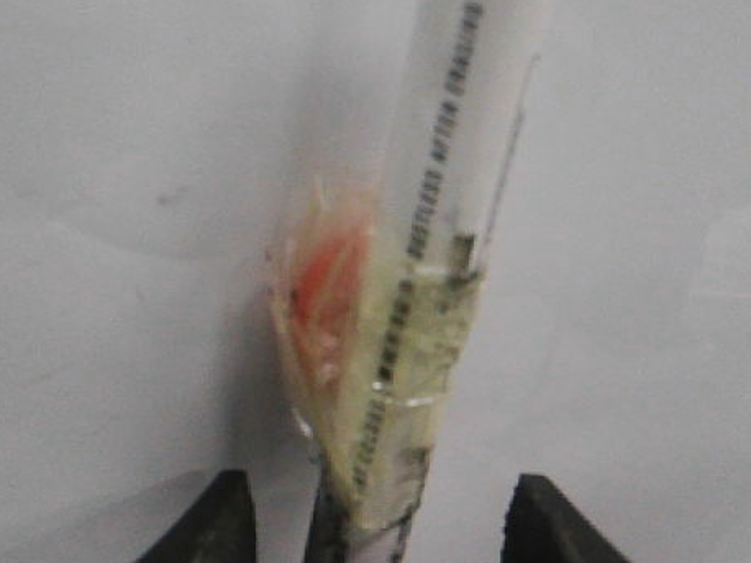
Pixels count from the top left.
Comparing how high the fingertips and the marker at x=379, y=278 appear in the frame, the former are lower.
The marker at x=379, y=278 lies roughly 0.038 m from the fingertips.
